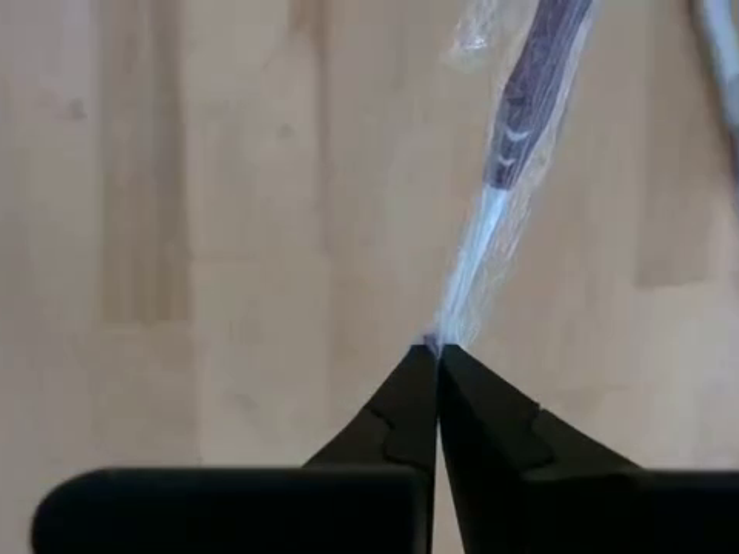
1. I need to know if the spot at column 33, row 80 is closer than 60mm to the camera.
No.
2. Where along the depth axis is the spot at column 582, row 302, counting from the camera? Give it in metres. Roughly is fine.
0.22m.
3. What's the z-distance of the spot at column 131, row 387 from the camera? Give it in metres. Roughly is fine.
0.17m.
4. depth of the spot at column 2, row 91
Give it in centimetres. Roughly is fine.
14cm.
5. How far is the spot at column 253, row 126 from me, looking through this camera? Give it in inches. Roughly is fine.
7in.
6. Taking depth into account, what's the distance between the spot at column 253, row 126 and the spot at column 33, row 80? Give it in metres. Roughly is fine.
0.06m.
